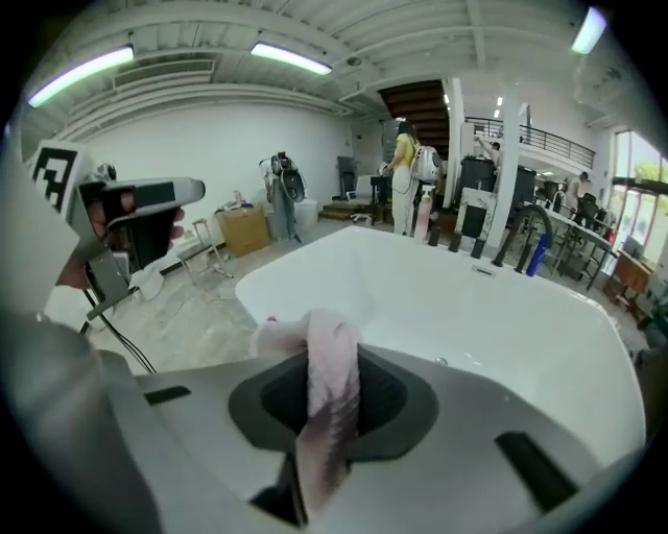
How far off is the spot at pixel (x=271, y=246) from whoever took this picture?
About 2364 mm.
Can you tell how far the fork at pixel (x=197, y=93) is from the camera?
Not visible.
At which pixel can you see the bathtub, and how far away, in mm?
(x=459, y=304), 609 mm
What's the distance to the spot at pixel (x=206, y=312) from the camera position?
About 1159 mm.
